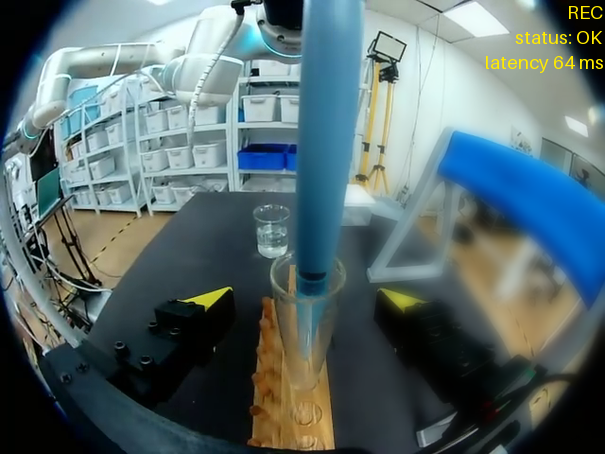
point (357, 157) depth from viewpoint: 2.08 m
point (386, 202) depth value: 0.57 m
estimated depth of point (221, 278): 0.31 m
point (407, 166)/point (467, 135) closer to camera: point (467, 135)
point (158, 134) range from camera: 1.45 m
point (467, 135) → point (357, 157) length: 2.03 m
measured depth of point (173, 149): 1.55 m
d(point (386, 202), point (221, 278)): 0.50 m
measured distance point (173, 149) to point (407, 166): 2.70 m
